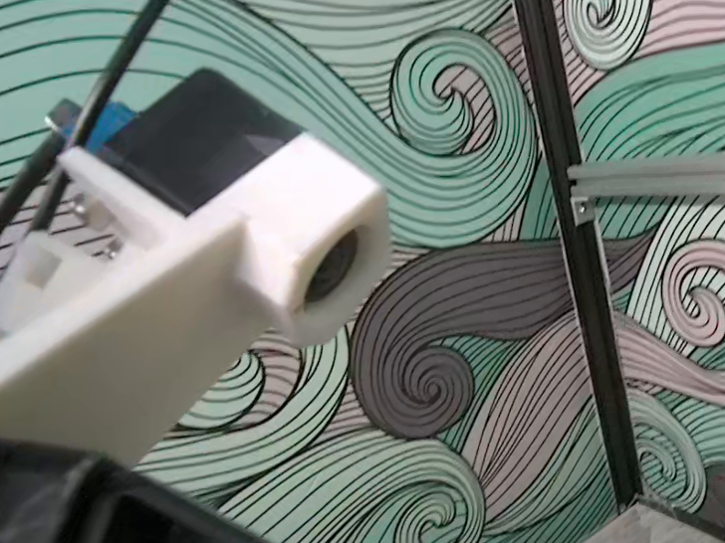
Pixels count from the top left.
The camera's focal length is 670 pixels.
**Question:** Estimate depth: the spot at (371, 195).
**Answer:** 0.16 m.

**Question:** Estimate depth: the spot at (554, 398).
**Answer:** 0.77 m.

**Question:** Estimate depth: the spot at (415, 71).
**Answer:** 0.70 m.

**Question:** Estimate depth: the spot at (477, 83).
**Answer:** 0.72 m.

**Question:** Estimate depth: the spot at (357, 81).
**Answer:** 0.68 m.

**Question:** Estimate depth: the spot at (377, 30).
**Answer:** 0.68 m.

